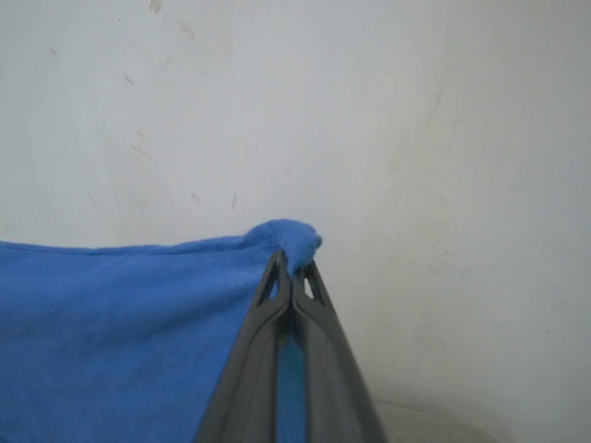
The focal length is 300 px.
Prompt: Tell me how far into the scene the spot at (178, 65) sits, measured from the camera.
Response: The spot at (178, 65) sits about 0.377 metres away.

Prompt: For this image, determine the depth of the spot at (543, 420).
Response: Estimated at 0.494 metres.

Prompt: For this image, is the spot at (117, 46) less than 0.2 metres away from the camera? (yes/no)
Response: No.

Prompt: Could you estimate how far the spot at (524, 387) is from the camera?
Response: Close to 0.472 metres.

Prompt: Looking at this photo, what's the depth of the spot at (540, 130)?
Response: Somewhere near 0.314 metres.

